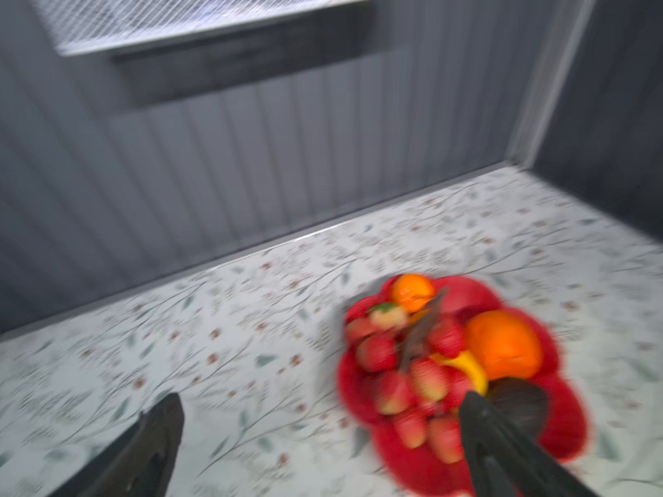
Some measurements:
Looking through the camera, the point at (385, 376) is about 27.9 centimeters away.
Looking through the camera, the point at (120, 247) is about 50.0 centimeters away.
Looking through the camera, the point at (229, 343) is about 42.2 centimeters away.
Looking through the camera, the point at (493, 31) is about 52.2 centimeters away.
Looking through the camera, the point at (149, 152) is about 43.0 centimeters away.
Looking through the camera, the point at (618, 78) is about 51.4 centimeters away.
